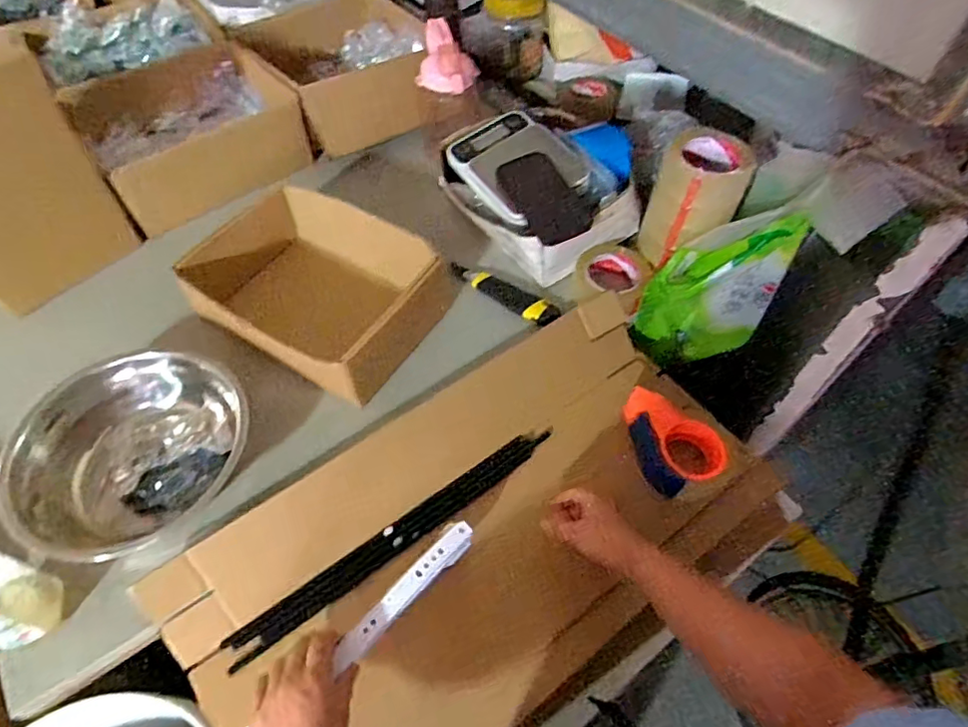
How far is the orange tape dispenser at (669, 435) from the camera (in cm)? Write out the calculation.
Edge pixels: (633, 388), (684, 490)
Physical size across the line of sight ≈ 14.5 cm
Size in pixels = sqrt((684 - 633)^2 + (490 - 388)^2) = 114 px
Focal length ≈ 570 px
Distance from the camera = focal length * physical size / size in pixels = 570 * 14.5 / 114 = 72.5 cm
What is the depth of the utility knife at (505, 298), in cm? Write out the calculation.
Edge pixels: (450, 267), (558, 318)
Physical size across the line of sight ≈ 17.6 cm
Size in pixels = sqrt((558 - 450)^2 + (318 - 267)^2) = 119 px
Distance from the camera = focal length * physical size / size in pixels = 570 * 17.6 / 119 = 84.3 cm
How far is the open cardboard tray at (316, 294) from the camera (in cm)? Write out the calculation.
Edge pixels: (224, 224), (420, 342)
Physical size across the line of sight ≈ 31.2 cm
Size in pixels = sqrt((420 - 224)^2 + (342 - 224)^2) = 229 px
Distance from the camera = focal length * physical size / size in pixels = 570 * 31.2 / 229 = 77.7 cm
